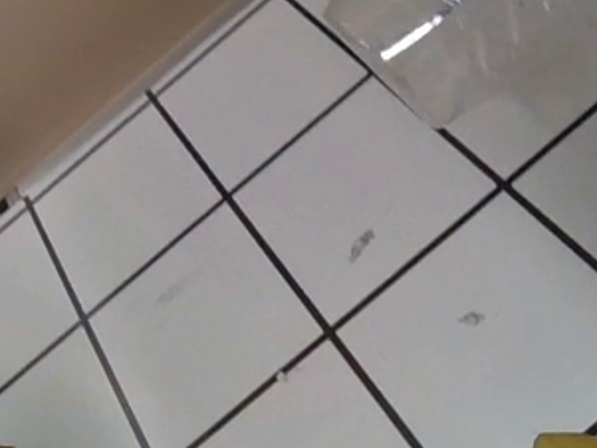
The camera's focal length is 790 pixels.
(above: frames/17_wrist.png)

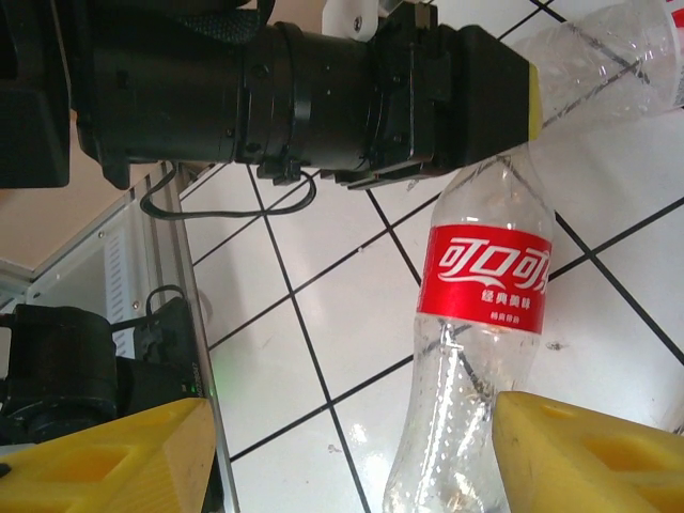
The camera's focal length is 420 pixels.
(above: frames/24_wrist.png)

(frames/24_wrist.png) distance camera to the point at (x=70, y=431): 0.261 m.
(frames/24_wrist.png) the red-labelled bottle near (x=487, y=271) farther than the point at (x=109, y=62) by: 0.082 m.
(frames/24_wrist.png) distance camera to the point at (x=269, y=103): 0.139 m.
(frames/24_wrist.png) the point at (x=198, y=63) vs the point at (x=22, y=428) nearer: The point at (x=198, y=63).
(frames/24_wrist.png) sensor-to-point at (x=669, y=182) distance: 0.251 m.
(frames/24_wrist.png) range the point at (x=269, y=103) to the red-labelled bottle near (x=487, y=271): 0.124 m.
